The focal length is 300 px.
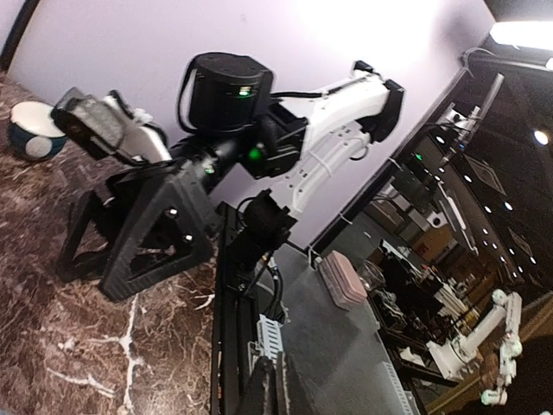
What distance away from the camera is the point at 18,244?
0.260 m

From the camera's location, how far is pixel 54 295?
0.255 m

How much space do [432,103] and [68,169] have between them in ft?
2.776

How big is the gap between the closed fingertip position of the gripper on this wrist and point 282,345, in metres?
0.398

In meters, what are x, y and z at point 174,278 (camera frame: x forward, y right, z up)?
(0.419, -0.140, -0.104)

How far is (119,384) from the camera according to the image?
0.768 feet

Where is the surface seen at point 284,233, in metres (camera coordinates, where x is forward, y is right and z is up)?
(0.497, 0.026, -0.041)

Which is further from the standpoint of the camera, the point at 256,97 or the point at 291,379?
the point at 256,97

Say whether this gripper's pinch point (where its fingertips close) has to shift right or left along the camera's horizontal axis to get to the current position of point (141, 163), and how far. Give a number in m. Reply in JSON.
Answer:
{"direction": "left", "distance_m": 0.104}

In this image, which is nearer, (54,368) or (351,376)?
(54,368)

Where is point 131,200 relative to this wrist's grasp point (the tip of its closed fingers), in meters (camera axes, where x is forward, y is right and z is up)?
(0.113, -0.105, 0.060)

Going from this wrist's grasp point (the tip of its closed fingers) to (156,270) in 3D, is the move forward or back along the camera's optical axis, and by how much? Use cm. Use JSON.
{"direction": "forward", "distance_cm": 8.0}

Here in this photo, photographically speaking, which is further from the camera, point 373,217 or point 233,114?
point 373,217

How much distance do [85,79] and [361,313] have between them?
0.945 m

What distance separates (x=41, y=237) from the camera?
0.295 metres

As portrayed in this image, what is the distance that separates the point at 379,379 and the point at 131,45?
0.930 m

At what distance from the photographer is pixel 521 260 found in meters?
3.165

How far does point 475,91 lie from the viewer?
2.055 feet

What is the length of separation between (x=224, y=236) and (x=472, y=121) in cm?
68.3

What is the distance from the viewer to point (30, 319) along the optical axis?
0.702 ft

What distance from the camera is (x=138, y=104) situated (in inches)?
24.46

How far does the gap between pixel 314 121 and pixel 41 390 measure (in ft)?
1.295

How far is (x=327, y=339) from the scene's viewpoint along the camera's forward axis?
55.3cm

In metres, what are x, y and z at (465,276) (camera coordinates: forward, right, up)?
(3.241, 2.577, -0.884)

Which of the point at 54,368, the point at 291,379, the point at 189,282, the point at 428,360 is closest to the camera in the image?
the point at 291,379

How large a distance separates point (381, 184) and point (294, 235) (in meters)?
0.275

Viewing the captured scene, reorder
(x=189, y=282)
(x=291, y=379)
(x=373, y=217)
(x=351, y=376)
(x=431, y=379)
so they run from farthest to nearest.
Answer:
(x=373, y=217)
(x=431, y=379)
(x=351, y=376)
(x=189, y=282)
(x=291, y=379)
